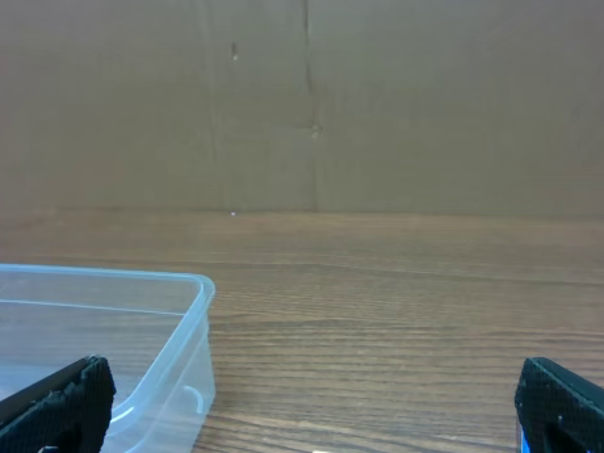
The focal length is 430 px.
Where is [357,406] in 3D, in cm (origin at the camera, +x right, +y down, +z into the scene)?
(4.2, 13.5, 31.8)

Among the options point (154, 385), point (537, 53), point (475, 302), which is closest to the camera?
point (154, 385)

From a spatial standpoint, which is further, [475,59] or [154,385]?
[475,59]

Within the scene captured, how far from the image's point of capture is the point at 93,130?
655 millimetres

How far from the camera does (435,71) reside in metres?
0.53

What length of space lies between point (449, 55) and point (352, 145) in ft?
0.54

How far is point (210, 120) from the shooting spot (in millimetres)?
615

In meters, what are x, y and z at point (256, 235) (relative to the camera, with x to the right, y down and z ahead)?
(-0.062, 0.013, 0.591)

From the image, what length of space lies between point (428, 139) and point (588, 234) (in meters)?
0.24

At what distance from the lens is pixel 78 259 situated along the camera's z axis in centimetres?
55.8

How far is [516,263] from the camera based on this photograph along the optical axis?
1.588 feet

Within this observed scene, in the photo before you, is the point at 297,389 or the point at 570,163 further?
the point at 570,163

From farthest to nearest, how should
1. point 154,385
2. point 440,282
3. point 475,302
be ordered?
point 440,282, point 475,302, point 154,385

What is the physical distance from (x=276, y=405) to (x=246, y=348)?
0.07 meters

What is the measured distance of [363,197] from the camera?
0.62 meters

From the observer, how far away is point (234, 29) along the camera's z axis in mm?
555

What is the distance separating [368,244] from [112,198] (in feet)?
1.42

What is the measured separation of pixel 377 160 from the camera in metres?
0.60

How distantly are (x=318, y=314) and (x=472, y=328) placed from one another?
0.14 meters

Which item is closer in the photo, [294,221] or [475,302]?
[475,302]

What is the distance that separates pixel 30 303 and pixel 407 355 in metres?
0.32

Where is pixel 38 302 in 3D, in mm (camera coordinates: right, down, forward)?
(-219, 63, 355)

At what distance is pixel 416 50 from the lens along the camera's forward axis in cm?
52.7
